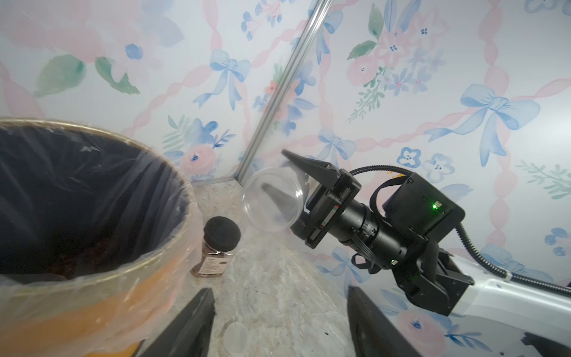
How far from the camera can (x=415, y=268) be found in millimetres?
238

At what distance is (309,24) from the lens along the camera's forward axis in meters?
0.685

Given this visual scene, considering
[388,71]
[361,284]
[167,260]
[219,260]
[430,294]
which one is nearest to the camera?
[167,260]

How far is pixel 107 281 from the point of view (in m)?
0.155

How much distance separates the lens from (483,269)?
252 mm

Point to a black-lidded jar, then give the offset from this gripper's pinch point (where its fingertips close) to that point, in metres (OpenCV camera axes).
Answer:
[218,246], offset (-0.135, 0.080, 0.332)

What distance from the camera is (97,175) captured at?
0.966 feet

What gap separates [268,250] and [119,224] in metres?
0.418

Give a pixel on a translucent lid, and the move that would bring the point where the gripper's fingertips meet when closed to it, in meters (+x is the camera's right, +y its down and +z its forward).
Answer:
(236, 336), offset (-0.094, 0.253, 0.323)

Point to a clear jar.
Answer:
(273, 200)

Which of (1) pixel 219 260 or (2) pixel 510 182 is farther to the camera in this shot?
(2) pixel 510 182

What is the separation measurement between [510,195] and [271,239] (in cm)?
65.6

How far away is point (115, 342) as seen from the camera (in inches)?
7.59

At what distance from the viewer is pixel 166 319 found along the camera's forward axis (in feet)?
1.236

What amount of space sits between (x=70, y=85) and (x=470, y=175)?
0.905 m

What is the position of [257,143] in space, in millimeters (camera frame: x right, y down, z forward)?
(-105, -152, 850)

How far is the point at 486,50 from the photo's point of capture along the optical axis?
0.485 m

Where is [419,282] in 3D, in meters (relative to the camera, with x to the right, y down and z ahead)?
(0.163, 0.112, 0.236)

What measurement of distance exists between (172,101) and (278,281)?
54.1cm

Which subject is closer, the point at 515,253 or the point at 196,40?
the point at 196,40
